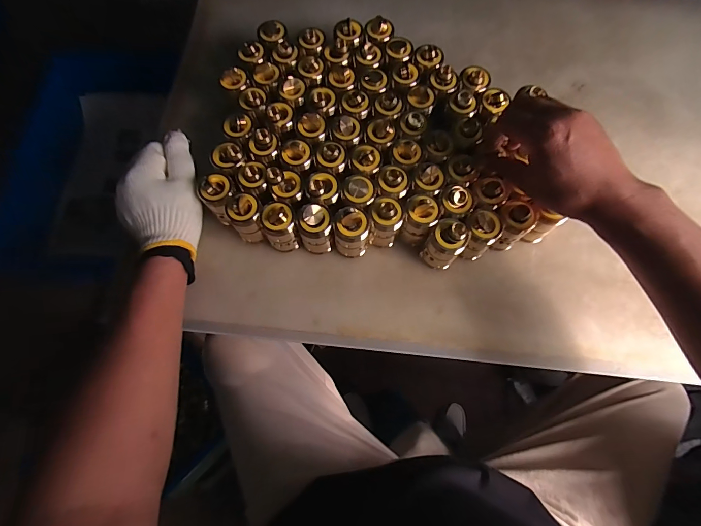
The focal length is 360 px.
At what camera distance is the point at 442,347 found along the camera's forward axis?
1.304 ft

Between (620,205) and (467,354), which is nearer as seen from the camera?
(620,205)

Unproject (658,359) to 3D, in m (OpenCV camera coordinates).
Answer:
(0.339, 0.107, 0.394)

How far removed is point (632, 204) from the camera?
29.1 centimetres

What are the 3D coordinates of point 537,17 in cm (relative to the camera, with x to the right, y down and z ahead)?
(27.6, -36.2, 52.7)

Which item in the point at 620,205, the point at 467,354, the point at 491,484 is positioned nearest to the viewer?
the point at 620,205

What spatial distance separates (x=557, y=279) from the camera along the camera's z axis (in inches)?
16.48

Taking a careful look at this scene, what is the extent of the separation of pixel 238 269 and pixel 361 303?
15.0 centimetres

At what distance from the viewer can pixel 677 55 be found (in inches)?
20.30

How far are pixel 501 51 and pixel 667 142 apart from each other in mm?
252

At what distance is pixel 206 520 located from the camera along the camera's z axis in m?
0.85

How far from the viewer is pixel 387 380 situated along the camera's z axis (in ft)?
3.07

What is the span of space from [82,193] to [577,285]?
980 mm

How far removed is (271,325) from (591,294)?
0.37 metres

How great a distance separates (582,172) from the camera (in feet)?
0.99

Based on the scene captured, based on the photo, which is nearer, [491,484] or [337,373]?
[491,484]

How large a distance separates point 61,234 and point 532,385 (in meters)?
1.28

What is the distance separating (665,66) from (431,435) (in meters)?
0.67

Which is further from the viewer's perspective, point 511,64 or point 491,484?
point 511,64

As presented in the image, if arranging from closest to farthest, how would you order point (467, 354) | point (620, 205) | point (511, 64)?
1. point (620, 205)
2. point (467, 354)
3. point (511, 64)

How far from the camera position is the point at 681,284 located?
0.914ft

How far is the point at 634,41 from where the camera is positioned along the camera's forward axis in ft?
1.71

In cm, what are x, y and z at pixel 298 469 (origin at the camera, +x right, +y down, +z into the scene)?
(-7.2, 28.6, 49.6)
